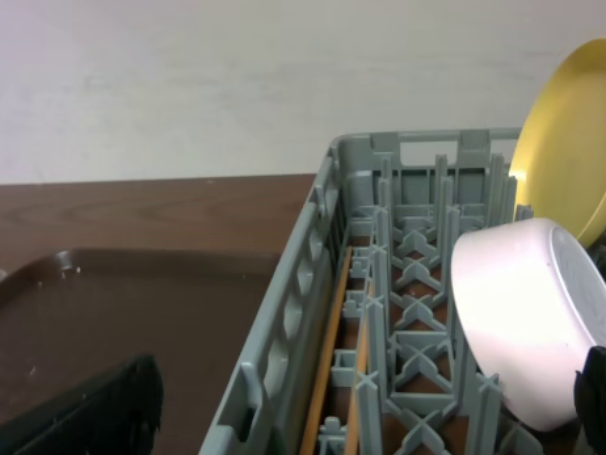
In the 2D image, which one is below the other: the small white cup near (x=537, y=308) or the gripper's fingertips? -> the gripper's fingertips
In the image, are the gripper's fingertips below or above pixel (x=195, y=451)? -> above
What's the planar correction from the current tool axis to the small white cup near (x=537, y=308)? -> right by 0.081 m; down by 0.043 m
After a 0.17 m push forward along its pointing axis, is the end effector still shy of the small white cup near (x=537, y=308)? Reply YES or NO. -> NO
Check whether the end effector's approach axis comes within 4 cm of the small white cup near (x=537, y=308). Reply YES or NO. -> NO
